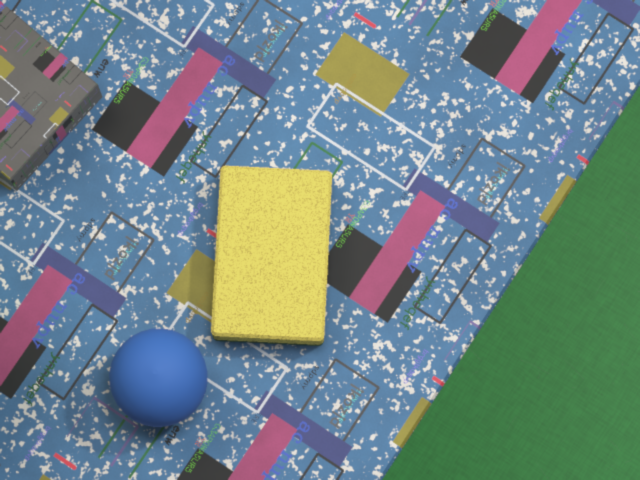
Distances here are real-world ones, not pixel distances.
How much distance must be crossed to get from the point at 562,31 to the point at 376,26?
126 mm

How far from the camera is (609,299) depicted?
2.24 meters

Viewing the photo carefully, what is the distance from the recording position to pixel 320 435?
1458 millimetres

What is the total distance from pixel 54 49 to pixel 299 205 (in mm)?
191

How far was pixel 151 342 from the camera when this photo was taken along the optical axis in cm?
141.2

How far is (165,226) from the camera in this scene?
58.36 inches

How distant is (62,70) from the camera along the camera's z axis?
1.46 meters

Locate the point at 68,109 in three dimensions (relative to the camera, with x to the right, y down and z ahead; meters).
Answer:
(-0.164, -0.085, 1.459)

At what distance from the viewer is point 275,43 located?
4.938ft

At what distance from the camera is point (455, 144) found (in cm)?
149.3

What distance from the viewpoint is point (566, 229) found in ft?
7.40

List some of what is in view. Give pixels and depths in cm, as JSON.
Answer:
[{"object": "sponge", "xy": [271, 256], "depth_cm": 145.1}]

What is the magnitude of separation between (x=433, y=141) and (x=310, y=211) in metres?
0.10

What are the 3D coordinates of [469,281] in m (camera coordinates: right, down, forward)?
(0.099, 0.027, 1.477)

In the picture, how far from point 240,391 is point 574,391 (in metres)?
0.82
